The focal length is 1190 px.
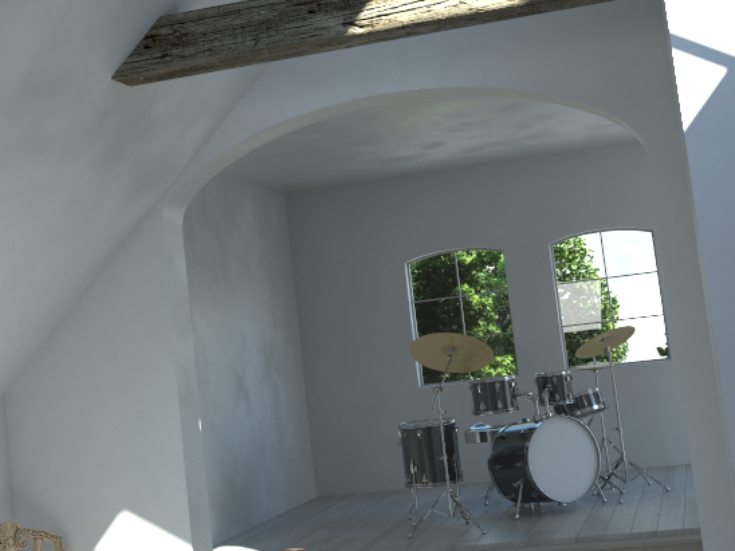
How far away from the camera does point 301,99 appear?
6234 mm

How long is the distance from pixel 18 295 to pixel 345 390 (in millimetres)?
5850

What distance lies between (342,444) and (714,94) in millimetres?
7540

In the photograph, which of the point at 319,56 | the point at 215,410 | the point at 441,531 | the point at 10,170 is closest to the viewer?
the point at 10,170

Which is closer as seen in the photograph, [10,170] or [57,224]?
[10,170]

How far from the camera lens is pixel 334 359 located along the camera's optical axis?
1151 centimetres

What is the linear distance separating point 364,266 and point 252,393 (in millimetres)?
1906

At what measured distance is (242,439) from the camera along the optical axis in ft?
32.4

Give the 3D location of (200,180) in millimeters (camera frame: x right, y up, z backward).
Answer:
(-918, 525, -6548)

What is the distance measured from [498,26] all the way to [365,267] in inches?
223

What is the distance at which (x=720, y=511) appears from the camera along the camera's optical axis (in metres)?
5.61

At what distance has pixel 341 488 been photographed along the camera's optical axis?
37.6 ft

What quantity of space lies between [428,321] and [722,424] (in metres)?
5.88

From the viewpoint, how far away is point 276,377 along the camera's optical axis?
1085 cm

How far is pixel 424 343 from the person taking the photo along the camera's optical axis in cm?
865

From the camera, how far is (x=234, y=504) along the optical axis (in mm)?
9539

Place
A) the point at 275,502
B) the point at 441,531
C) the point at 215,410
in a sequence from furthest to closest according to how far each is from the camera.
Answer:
the point at 275,502 → the point at 215,410 → the point at 441,531

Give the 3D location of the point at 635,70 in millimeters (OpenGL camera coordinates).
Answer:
(1318, 1010, -5782)

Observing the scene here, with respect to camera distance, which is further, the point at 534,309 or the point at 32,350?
the point at 534,309

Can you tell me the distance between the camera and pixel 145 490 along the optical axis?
6386 millimetres

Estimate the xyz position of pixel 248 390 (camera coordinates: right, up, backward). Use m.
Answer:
(-1.00, -0.97, -10.15)

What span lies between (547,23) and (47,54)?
2.53 meters

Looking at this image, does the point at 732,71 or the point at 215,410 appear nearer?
the point at 732,71
